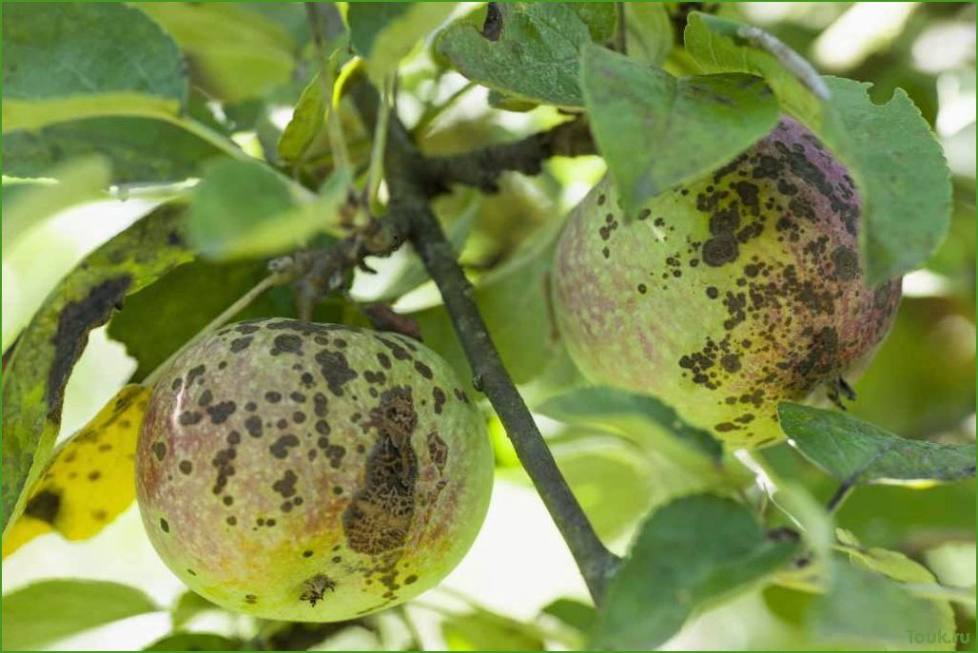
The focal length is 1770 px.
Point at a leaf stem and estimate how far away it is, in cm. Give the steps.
Pixel: (379, 144)
Endpoints: (371, 211), (390, 74)
Apparent span = √((390 − 371)² + (211 − 74)²) = 138 px
Physical span ≈ 2.4 cm
Depth = focal length × physical span ÷ apparent span = 1770 × 2.4 ÷ 138 = 30.8 cm
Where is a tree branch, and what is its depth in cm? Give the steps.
Pixel: (479, 337)
Endpoints: (361, 79), (599, 595)
Apparent span = √((599 − 361)² + (595 − 79)²) = 568 px
Physical span ≈ 11.5 cm
Depth = focal length × physical span ÷ apparent span = 1770 × 11.5 ÷ 568 = 35.8 cm
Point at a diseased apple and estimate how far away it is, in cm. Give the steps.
Pixel: (312, 469)
Endpoints: (136, 462), (491, 477)
Apparent span = √((491 − 136)² + (477 − 462)²) = 355 px
Physical span ≈ 6.7 cm
Depth = focal length × physical span ÷ apparent span = 1770 × 6.7 ÷ 355 = 33.4 cm
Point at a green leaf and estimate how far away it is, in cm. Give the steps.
Pixel: (853, 139)
Endpoints: (699, 13), (942, 237)
Apparent span = √((942 − 699)² + (237 − 13)²) = 330 px
Physical span ≈ 5.6 cm
Depth = focal length × physical span ÷ apparent span = 1770 × 5.6 ÷ 330 = 30.0 cm
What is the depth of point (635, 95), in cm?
29.7
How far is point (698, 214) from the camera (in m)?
0.35
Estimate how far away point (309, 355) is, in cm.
33.6
